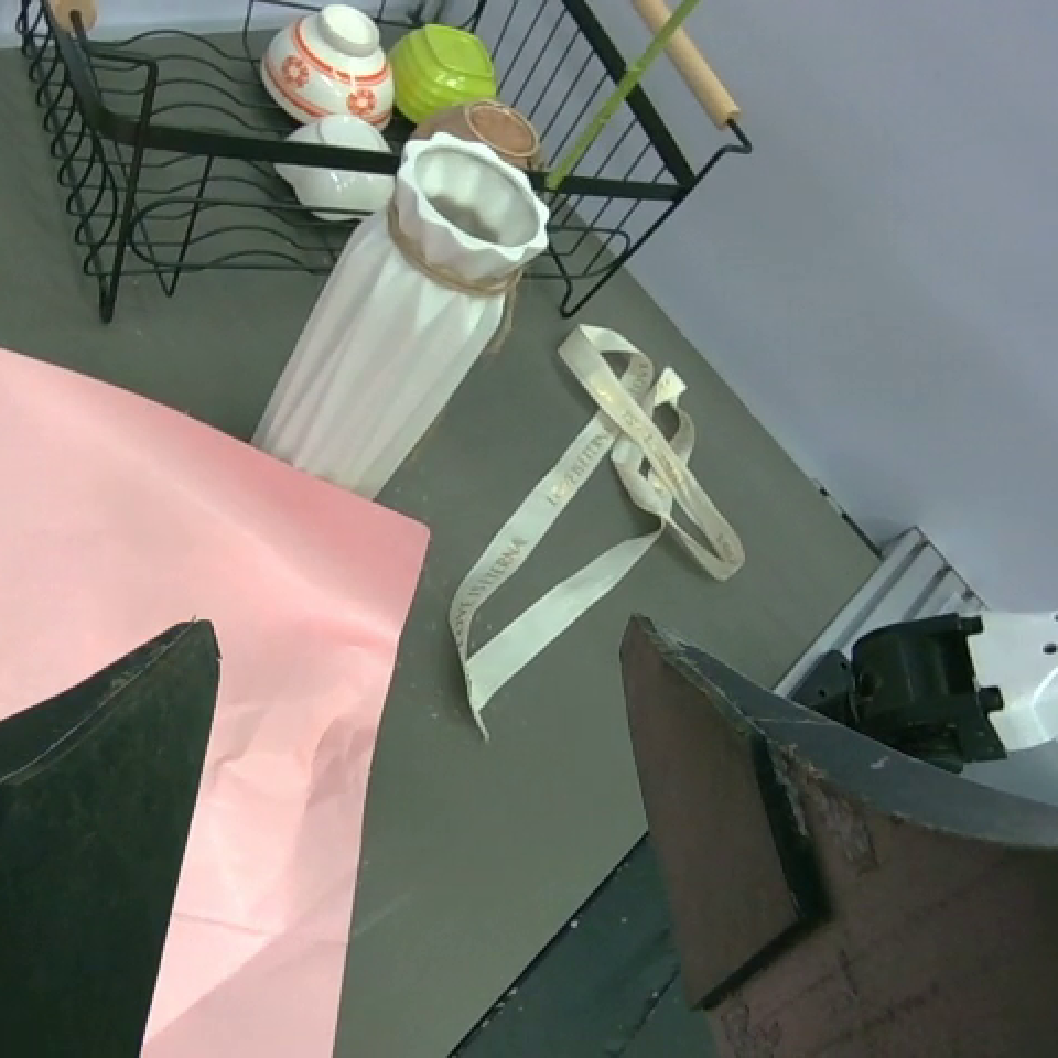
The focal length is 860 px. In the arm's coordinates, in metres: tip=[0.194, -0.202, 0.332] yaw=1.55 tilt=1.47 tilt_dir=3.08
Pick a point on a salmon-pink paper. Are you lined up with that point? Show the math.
Salmon-pink paper: pixel (34, 516)
Spot straight below the gripper: (150, 924)
Offset right in the picture ≈ -0.097 m
Offset up in the picture ≈ 0.195 m
Picture right, in the arm's axes = (cos(yaw), sin(yaw)) = (cos(1.55), sin(1.55)) = (0.021, 1.000)
Picture up, in the arm's axes = (-sin(yaw), cos(yaw)) = (-1.000, 0.021)
Move = offset right × picture right + offset up × picture up = -0.097 × (0.021, 1.000) + 0.195 × (-1.000, 0.021) = (-0.197, -0.093) m
Target = tip + move = (0.194, -0.202) + (-0.197, -0.093) = (-0.003, -0.295) m
Distance to move = √((-0.197)² + (-0.093)²) = 0.218 m
Lined up (within 0.02 m)? 0.218 ≥ 0.02, so no
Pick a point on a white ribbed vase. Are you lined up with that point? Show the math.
White ribbed vase: pixel (391, 340)
Spot straight below the gripper: (150, 924)
Offset right in the picture ≈ 0.041 m
Offset up in the picture ≈ 0.216 m
Picture right, in the arm's axes = (cos(yaw), sin(yaw)) = (cos(1.55), sin(1.55)) = (0.021, 1.000)
Picture up, in the arm's axes = (-sin(yaw), cos(yaw)) = (-1.000, 0.021)
Move = offset right × picture right + offset up × picture up = 0.041 × (0.021, 1.000) + 0.216 × (-1.000, 0.021) = (-0.215, 0.046) m
Target = tip + move = (0.194, -0.202) + (-0.215, 0.046) = (-0.021, -0.156) m
Distance to move = √((-0.215)² + 0.046²) = 0.220 m
Lined up (within 0.02 m)? 0.220 ≥ 0.02, so no
